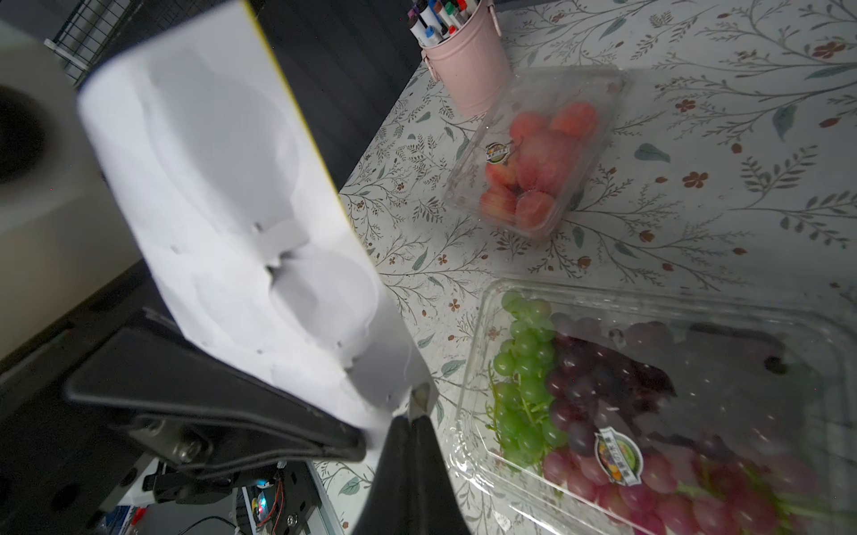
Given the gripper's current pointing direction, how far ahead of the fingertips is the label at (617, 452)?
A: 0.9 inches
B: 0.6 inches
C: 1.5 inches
C

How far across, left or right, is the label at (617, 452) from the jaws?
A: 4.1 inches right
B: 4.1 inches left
A

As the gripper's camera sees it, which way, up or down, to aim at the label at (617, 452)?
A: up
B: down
B

